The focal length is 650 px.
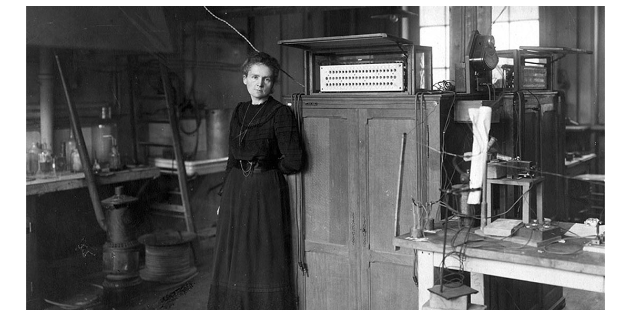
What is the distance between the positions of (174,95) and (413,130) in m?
4.37

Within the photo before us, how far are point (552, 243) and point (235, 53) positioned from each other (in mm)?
5809

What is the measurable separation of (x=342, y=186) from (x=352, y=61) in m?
0.83

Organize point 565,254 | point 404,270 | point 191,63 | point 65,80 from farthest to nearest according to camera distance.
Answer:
point 191,63
point 65,80
point 404,270
point 565,254

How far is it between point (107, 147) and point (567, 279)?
5.14 meters

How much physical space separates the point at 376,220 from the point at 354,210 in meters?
0.17

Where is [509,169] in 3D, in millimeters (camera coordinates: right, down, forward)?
(1083, 66, 3605)

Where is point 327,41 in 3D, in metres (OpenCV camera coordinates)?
(0.07, -0.71, 3.96)

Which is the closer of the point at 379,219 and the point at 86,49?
the point at 379,219

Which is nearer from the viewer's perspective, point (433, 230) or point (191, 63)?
point (433, 230)

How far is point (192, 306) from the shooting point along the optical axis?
543cm

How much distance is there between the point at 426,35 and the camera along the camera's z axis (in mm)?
9297

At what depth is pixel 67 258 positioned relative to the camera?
652cm

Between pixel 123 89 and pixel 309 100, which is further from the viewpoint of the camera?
pixel 123 89

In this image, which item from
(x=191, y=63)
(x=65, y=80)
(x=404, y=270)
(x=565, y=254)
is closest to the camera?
(x=565, y=254)

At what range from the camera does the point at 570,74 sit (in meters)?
8.10

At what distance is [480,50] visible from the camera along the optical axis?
407cm

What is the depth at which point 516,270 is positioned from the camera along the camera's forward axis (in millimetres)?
3195

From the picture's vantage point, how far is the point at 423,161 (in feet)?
12.7

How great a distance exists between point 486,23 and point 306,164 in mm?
3750

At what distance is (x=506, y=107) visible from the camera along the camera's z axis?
4.45 meters

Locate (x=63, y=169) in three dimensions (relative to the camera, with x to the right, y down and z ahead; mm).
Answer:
(-2432, 109, 6242)

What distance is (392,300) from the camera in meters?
4.11
